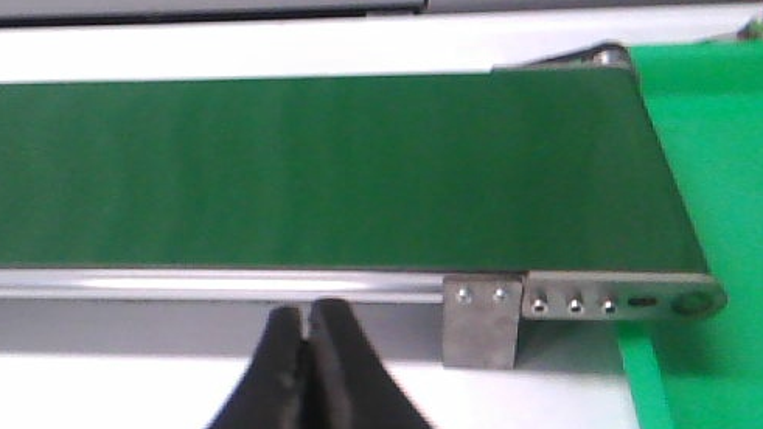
1. What move in the gripper's own frame would carry the fingertips to the green tray at 717,381?
[A] right by 0.185 m, down by 0.151 m, forward by 0.198 m
[B] left by 0.185 m, up by 0.151 m, forward by 0.198 m
[C] right by 0.185 m, up by 0.151 m, forward by 0.198 m
[D] left by 0.185 m, down by 0.151 m, forward by 0.198 m
A
